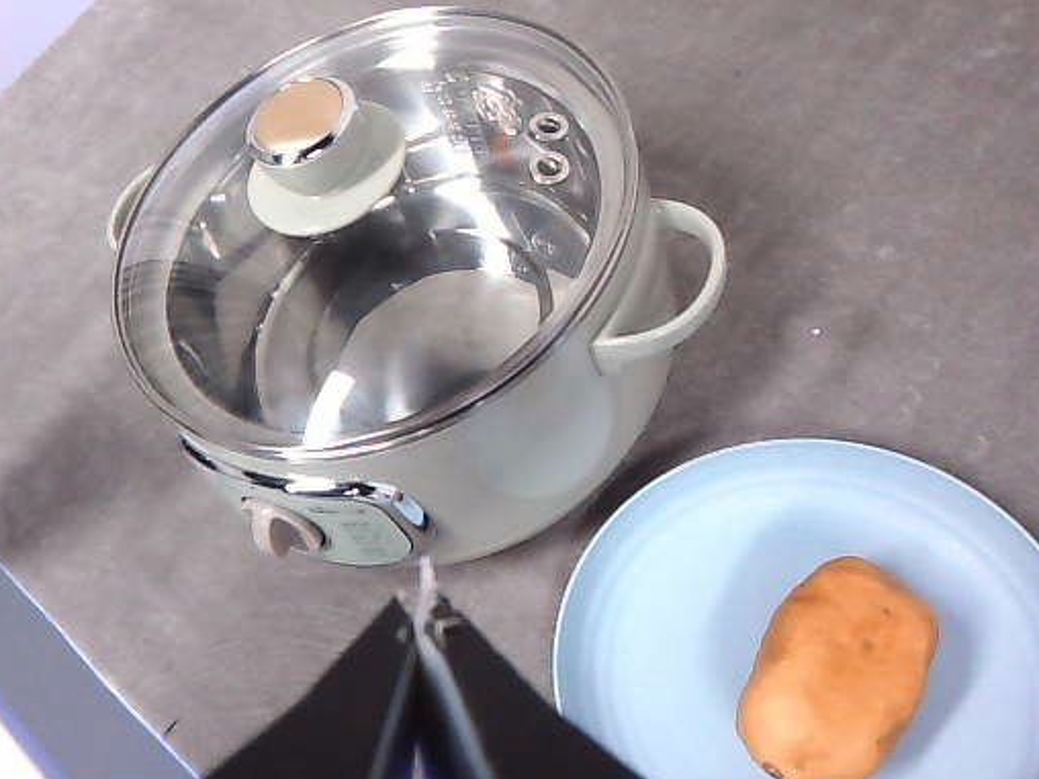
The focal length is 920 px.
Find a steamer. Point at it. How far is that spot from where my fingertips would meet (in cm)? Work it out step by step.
Where the fingertips would meet: at (420, 616), depth ~ 13.4 cm
Steamer: at (426, 463), depth ~ 35.9 cm
Forward = object depth - fingertip depth = 35.9 - 13.4 = 22.5 cm
Right of the fingertips ~ 0.2 cm
Down from the fingertips ~ -1.6 cm
Distance = sqrt(forward**2 + right**2 + down**2) = sqrt(22.5**2 + 0.2**2 + (-1.6)**2) = 22.6 cm
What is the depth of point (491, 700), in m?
0.10
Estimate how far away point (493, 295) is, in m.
0.51
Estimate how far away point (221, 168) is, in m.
0.45
